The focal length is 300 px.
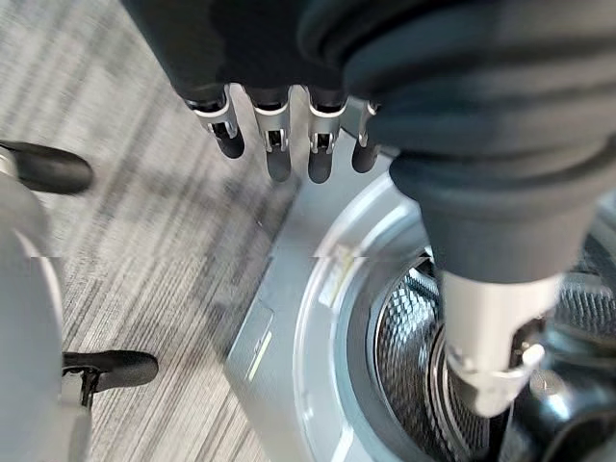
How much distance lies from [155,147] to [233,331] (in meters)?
0.386

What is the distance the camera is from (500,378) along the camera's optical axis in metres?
0.084

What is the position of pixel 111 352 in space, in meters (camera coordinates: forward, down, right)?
(0.532, 0.186, -0.360)

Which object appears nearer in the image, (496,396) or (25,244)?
(496,396)

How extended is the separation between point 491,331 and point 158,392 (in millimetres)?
676

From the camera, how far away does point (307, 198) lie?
0.672m

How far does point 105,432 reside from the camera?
0.553m

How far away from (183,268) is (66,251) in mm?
175

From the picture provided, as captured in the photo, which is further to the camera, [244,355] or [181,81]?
[244,355]

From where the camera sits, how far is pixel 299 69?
0.248 feet

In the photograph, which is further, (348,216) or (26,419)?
(348,216)

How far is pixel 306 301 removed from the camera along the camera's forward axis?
50.9cm

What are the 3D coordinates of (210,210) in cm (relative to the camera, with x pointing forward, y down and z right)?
(57.6, -7.1, -20.1)

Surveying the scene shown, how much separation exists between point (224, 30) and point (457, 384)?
0.381ft

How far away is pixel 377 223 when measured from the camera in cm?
47.6

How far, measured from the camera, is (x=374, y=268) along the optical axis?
46.4 cm

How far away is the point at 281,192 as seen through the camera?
64.5 centimetres

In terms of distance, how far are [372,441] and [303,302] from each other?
229 mm

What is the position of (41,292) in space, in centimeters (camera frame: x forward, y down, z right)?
(19.6, 2.9, -17.8)

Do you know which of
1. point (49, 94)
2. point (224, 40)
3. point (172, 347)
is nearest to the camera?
point (224, 40)

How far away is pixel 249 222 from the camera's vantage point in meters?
0.619

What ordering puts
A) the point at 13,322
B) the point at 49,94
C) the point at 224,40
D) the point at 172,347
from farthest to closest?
the point at 172,347 > the point at 49,94 > the point at 13,322 > the point at 224,40

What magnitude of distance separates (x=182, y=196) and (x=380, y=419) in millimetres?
478
